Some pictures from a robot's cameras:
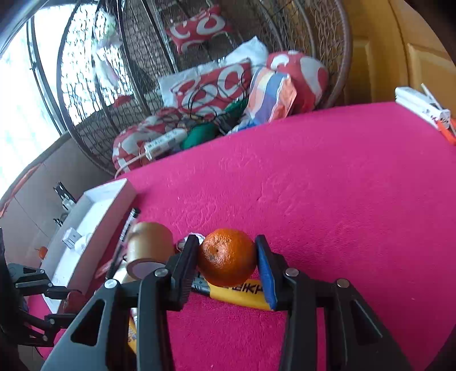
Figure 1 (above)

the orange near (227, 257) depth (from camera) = 3.8 inches
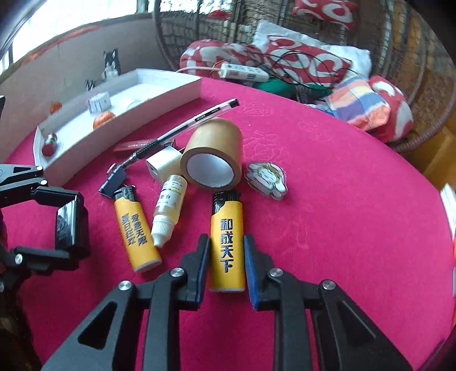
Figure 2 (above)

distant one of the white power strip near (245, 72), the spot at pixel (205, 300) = The white power strip near (245, 72)
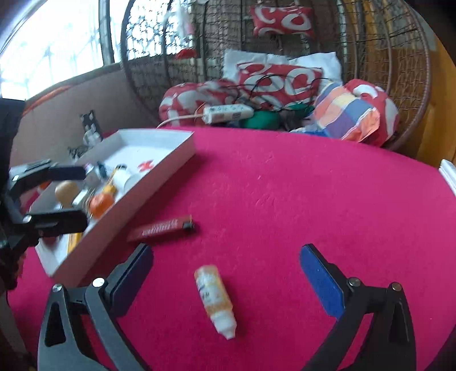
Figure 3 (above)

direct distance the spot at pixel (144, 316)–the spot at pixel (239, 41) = 38.3 inches
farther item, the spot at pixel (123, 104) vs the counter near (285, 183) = The spot at pixel (123, 104)
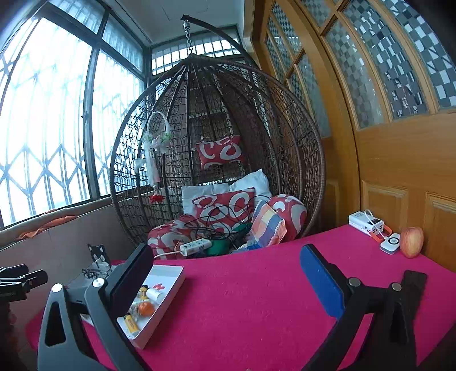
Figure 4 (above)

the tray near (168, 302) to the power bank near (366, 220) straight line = 24.3 inches
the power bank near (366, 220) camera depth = 16.8 inches
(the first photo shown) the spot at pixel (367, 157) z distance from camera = 6.5 inches
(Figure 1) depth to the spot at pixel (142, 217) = 9.6 inches
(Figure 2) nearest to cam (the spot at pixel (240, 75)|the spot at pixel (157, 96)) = The spot at pixel (157, 96)
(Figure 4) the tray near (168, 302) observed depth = 13.0 inches
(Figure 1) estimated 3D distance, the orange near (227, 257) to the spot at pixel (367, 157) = 8.2 inches
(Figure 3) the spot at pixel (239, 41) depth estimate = 24.0 inches
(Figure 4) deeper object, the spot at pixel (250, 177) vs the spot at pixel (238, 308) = The spot at pixel (250, 177)
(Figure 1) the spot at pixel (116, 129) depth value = 21.7 inches
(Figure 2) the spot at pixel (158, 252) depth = 4.1 inches
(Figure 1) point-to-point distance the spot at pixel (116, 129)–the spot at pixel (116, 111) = 3.8 inches
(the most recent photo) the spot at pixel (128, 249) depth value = 31.6 inches
